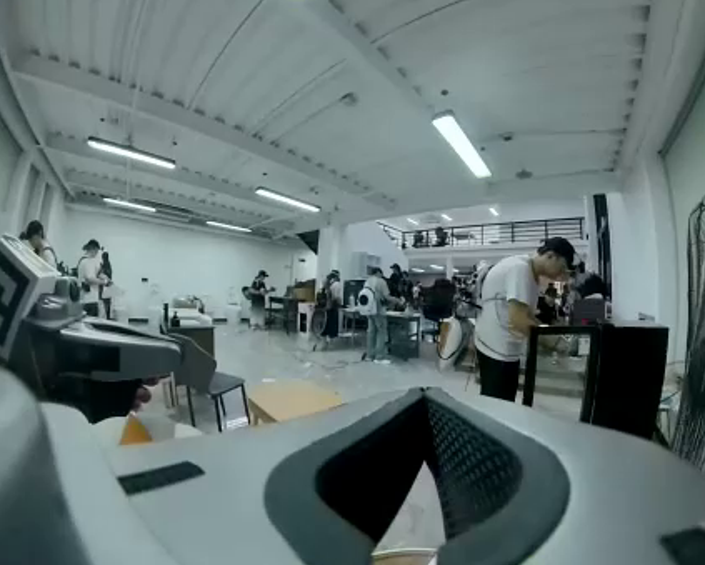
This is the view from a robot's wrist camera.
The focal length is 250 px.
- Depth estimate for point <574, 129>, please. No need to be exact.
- 1.7 m
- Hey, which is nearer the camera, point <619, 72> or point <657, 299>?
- point <619, 72>
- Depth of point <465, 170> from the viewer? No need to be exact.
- 3.3 m
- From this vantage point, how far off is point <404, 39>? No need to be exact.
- 1.4 m
